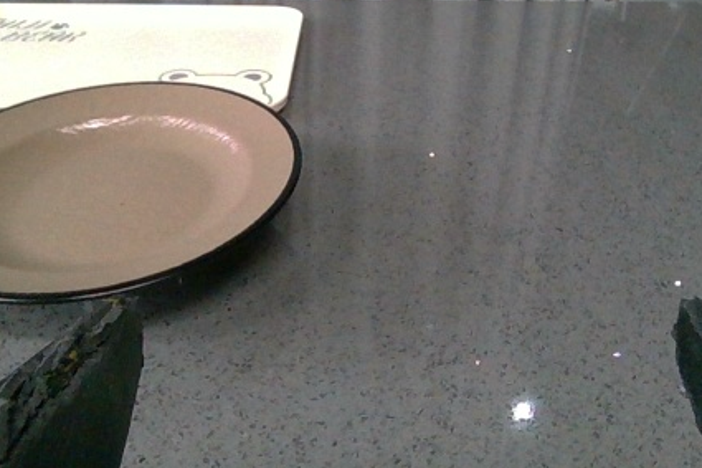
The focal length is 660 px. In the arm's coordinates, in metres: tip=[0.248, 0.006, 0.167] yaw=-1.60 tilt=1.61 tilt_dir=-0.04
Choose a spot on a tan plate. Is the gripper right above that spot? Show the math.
Tan plate: at (85, 192)
Where the gripper would land: below the picture
Offset right in the picture ≈ -0.166 m
Offset up in the picture ≈ 0.268 m
Picture right, in the arm's axes = (cos(yaw), sin(yaw)) = (cos(-1.60), sin(-1.60)) = (-0.029, -1.000)
Picture up, in the arm's axes = (-sin(yaw), cos(yaw)) = (1.000, -0.029)
Move = offset right × picture right + offset up × picture up = -0.166 × (-0.029, -1.000) + 0.268 × (1.000, -0.029) = (0.273, 0.158) m
Goal = tip + move = (0.248, 0.006) + (0.273, 0.158) = (0.521, 0.164) m
Distance to move = √(0.273² + 0.158²) = 0.315 m
Lined up (within 0.02 m)? 0.315 ≥ 0.02, so no
